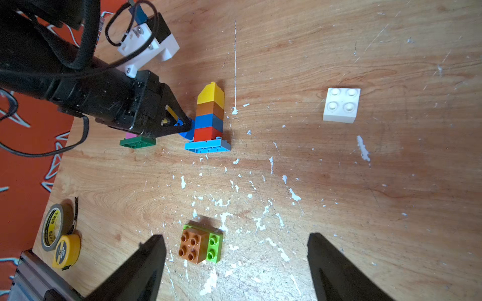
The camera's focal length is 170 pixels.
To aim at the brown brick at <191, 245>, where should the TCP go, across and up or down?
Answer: 5.8 centimetres to the left, then 11.5 centimetres down
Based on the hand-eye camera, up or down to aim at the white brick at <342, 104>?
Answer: Up
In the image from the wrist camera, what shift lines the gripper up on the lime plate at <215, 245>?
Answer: 2.9 centimetres to the left, then 12.4 centimetres down
